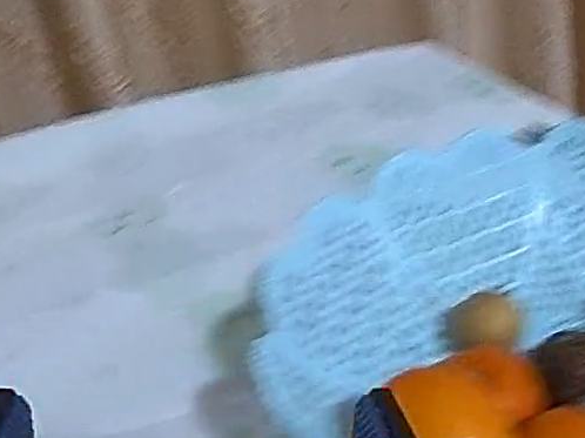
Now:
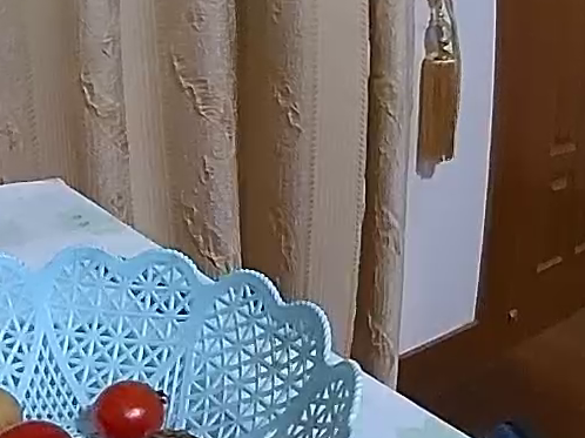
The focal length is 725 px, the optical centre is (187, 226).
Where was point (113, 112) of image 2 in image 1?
out of view
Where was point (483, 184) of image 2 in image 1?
out of view
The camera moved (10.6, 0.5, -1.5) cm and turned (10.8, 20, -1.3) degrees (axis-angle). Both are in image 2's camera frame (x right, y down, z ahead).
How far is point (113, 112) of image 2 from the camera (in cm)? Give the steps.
Same point in image 1: out of view, so can't triangulate
Depth ≈ 82.9 cm
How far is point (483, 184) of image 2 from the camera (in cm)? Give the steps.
Same point in image 1: out of view, so can't triangulate
Depth ≈ 139.0 cm
